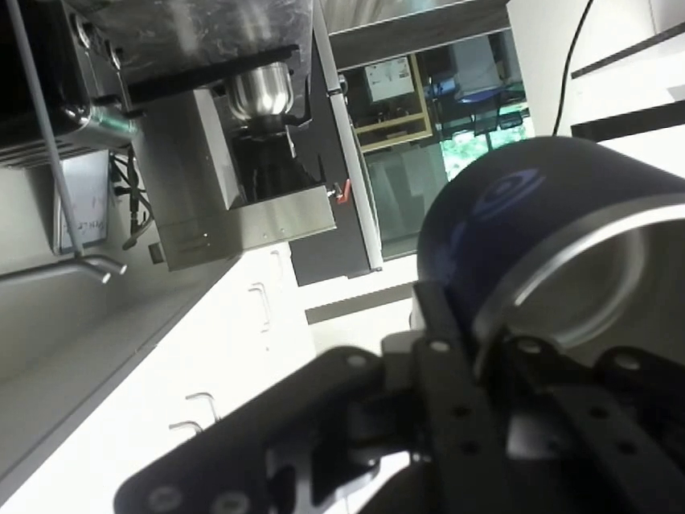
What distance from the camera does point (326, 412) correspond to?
10.7 cm

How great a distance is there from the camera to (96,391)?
46.6cm

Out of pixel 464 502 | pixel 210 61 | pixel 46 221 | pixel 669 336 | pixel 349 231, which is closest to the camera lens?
pixel 464 502

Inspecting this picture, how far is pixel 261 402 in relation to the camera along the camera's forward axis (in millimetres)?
106

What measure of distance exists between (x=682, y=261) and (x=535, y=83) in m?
4.347

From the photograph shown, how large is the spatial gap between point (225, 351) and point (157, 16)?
1.808 ft

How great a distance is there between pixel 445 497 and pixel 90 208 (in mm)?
1359

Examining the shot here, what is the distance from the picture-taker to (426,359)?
0.401ft

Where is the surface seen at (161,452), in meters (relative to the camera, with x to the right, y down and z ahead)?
(-0.165, 0.178, 0.542)

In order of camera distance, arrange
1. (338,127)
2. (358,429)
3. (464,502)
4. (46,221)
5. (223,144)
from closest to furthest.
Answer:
(464,502) → (358,429) → (46,221) → (223,144) → (338,127)

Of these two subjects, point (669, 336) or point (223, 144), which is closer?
point (669, 336)

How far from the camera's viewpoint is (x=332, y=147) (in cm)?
266.0

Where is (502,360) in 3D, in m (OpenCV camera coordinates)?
(0.035, 0.022, 0.128)

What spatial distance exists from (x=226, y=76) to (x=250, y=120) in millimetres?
127

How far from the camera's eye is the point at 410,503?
0.087 meters

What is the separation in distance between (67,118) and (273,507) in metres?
0.803

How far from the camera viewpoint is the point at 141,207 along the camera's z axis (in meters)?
1.501

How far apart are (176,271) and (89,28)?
2.473 feet

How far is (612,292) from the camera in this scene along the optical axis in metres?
0.210

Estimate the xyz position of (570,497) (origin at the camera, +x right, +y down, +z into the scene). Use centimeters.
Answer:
(3.4, 3.6, 8.7)

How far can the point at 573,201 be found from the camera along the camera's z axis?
141mm

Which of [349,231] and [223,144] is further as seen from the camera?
[349,231]

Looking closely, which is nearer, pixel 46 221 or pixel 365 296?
pixel 46 221
